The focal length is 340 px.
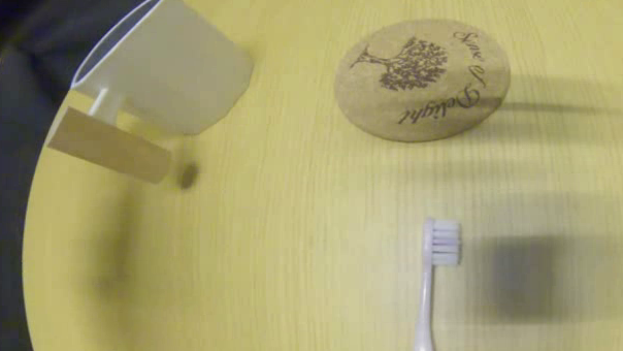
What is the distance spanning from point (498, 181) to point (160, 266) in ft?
0.57

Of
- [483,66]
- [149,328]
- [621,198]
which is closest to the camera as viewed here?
[621,198]

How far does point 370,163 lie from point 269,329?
88mm

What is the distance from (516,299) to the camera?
0.09m

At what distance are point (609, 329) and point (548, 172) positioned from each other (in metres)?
0.07

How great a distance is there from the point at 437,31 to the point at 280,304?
6.27 inches

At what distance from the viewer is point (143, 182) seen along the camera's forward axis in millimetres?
208

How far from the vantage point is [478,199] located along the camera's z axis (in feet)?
0.37

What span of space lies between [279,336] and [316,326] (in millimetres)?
19

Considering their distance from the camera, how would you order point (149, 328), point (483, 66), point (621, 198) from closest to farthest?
point (621, 198)
point (483, 66)
point (149, 328)

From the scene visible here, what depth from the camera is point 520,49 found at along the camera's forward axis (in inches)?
5.21

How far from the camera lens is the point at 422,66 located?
14.1 cm

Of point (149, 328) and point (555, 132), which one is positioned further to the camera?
point (149, 328)

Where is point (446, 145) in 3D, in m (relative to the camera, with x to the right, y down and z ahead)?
(0.051, -0.015, 0.126)

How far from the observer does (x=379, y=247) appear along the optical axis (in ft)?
0.40

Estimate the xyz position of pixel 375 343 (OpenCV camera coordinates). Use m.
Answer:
(0.022, 0.069, 0.108)

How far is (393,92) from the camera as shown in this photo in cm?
14.0

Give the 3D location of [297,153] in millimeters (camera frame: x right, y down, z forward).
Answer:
(-6, -12, 155)

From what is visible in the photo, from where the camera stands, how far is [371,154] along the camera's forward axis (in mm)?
139

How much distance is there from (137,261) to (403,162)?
0.17 meters

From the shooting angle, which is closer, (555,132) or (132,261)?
(555,132)

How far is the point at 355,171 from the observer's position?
13.9 cm
